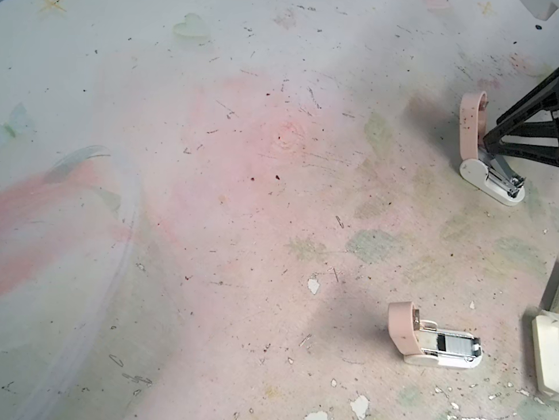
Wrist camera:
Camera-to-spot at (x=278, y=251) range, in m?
0.320
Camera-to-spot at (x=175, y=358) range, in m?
0.274
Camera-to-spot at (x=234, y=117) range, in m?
0.382
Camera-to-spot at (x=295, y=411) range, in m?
0.262
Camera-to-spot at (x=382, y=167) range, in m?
0.370
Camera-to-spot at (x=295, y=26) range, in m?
0.450
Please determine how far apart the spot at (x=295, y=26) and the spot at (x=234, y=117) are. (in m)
0.139
